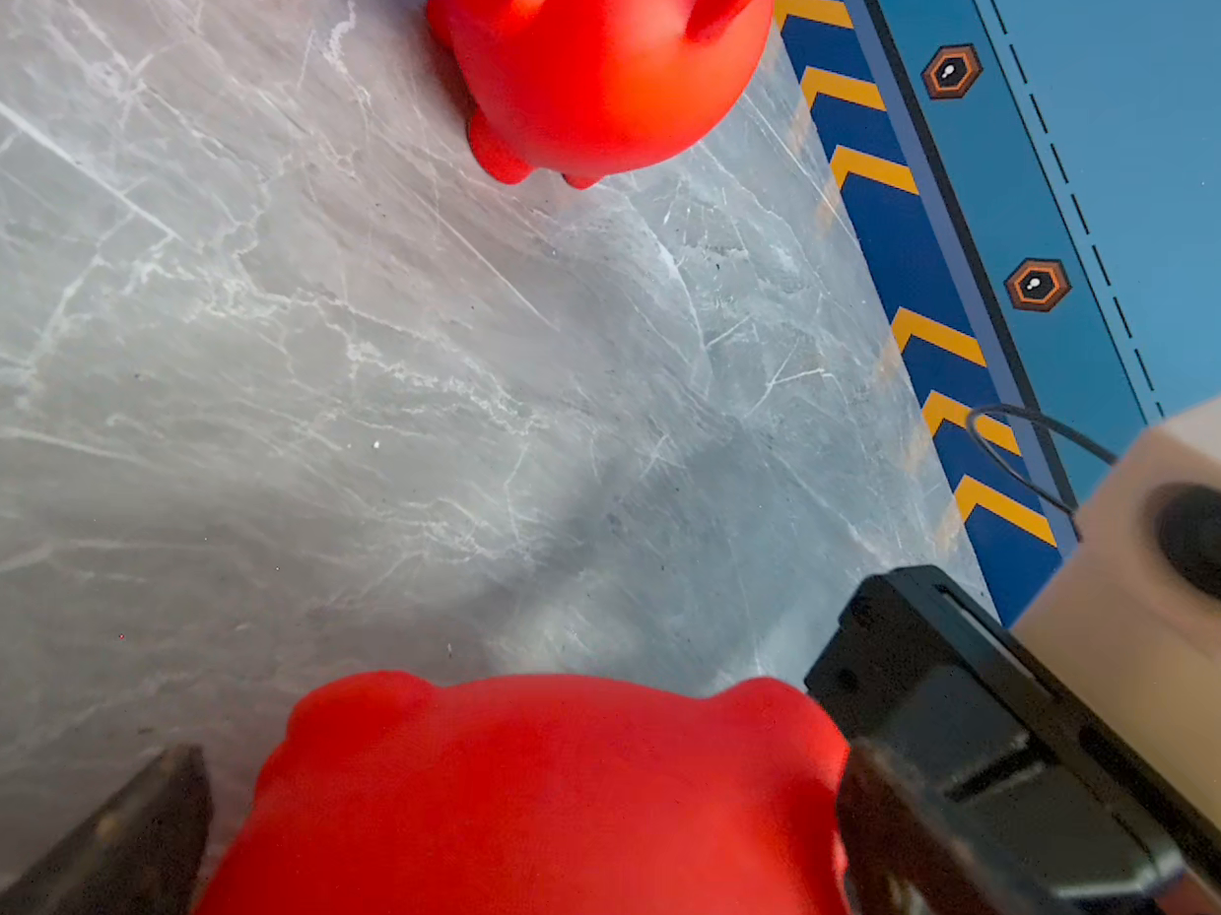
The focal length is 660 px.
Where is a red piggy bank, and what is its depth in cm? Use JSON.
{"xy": [548, 841], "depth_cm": 7.4}
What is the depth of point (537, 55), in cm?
18.8
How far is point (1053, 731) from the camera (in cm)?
13.8
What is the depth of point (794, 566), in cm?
32.4
